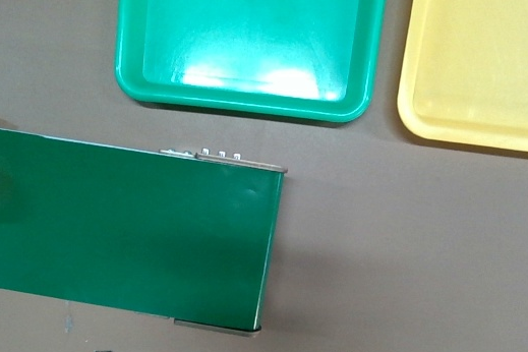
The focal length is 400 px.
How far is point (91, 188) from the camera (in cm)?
35.2
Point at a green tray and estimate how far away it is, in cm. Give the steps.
Pixel: (267, 44)
Edges: (117, 48), (377, 48)
Apparent size = 377 - 117 = 260 px
Real size: about 25.1 cm
Distance = focal length * real size / apparent size = 400 * 25.1 / 260 = 38.6 cm
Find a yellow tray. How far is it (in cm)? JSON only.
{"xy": [492, 71], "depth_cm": 38.9}
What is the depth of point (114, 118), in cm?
41.5
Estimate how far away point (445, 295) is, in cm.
42.4
